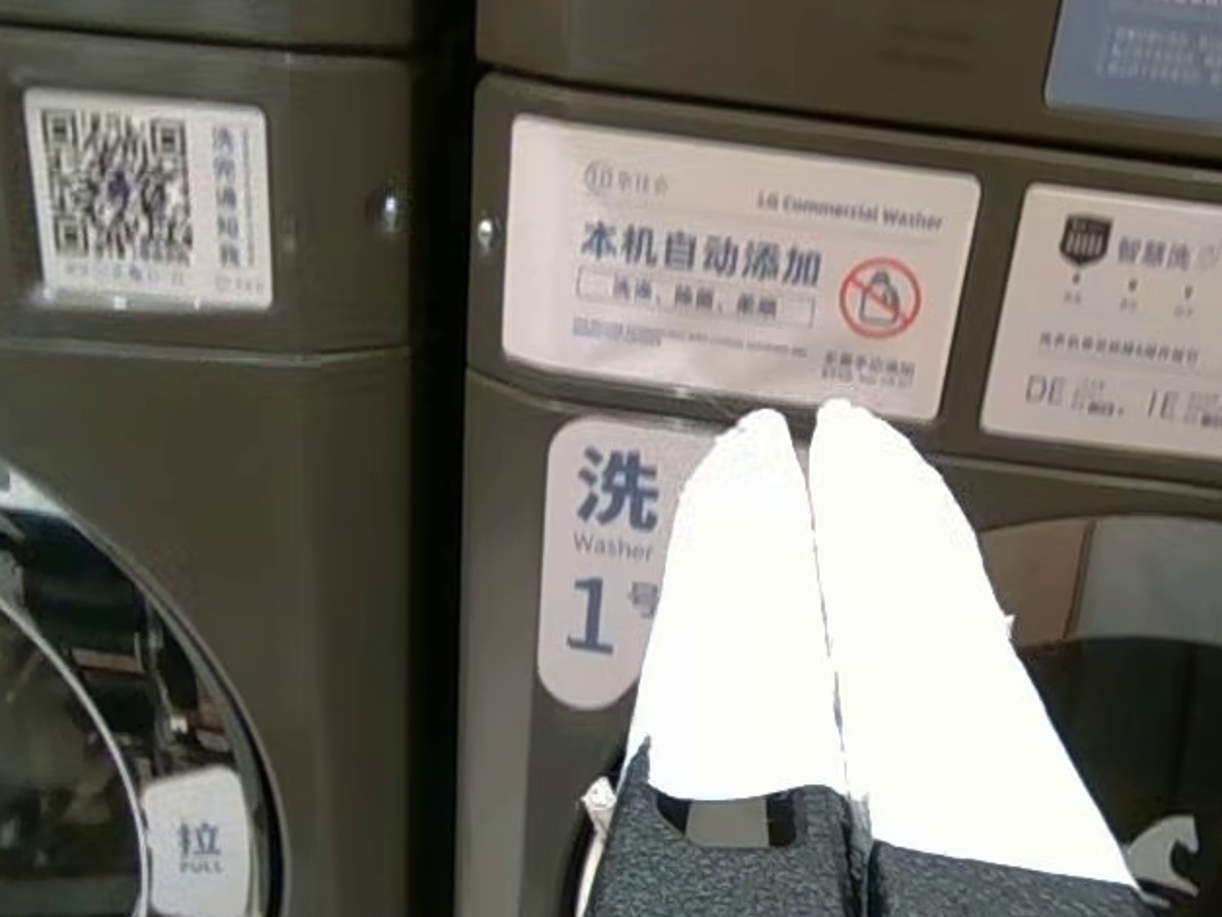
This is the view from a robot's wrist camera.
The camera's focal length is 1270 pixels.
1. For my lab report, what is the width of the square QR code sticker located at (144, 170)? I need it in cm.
That'd be about 9.7 centimeters.
